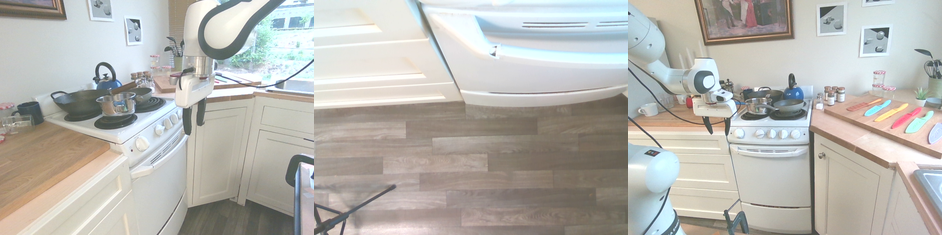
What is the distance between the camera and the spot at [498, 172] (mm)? The distance from the camera to the spot at [498, 172] is 1131 mm.
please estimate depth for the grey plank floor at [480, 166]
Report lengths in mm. In this image, the depth of the grey plank floor at [480, 166] is roughly 1136 mm.
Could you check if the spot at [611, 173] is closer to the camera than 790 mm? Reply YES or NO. NO
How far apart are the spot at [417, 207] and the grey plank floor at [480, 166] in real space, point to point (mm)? The Euclidean distance from the spot at [417, 207] to the grey plank floor at [480, 166] measures 290 mm.
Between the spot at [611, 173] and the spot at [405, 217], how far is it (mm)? The segment joining the spot at [405, 217] and the spot at [611, 173] has a length of 789 mm.
